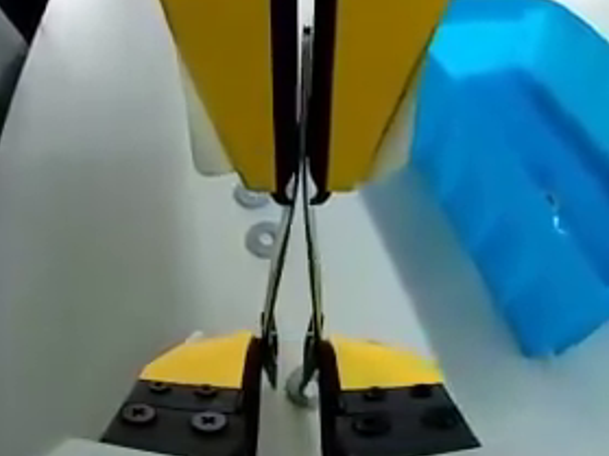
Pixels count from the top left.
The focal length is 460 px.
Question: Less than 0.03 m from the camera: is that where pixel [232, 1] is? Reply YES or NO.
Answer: NO

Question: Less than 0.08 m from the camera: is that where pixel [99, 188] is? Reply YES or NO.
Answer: NO

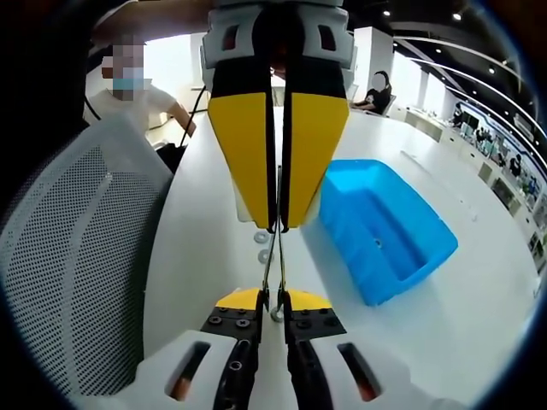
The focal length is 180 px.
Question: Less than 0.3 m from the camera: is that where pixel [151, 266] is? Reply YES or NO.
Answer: YES

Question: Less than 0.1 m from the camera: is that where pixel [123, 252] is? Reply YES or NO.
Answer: NO

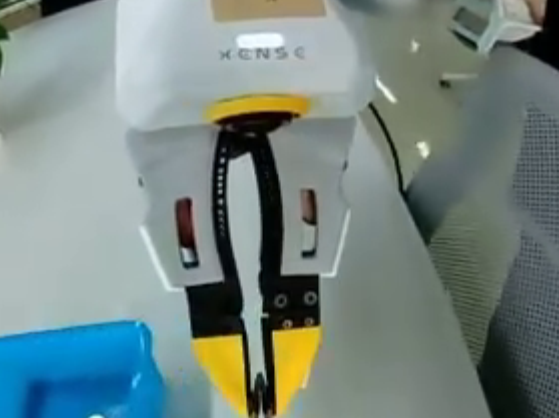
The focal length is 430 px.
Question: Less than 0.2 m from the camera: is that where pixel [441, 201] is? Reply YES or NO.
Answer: NO

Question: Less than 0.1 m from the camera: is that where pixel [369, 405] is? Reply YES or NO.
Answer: NO

